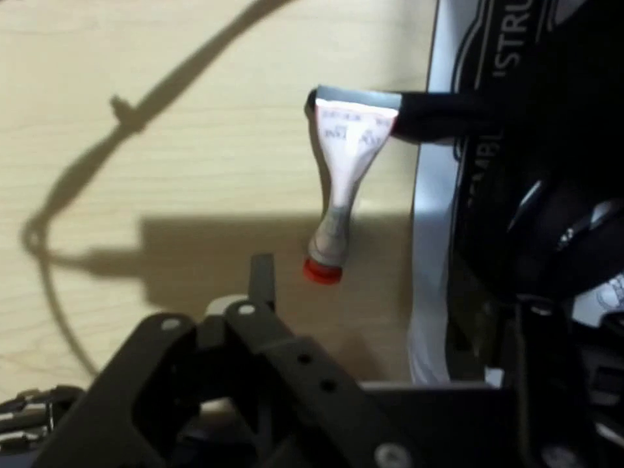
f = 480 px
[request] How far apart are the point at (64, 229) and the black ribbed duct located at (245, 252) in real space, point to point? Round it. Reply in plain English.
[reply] This image doesn't seem to have a black ribbed duct in it.
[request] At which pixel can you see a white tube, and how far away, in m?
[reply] (347, 162), 0.17 metres
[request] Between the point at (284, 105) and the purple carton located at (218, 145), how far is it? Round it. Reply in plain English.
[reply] I can't find the purple carton in this picture.
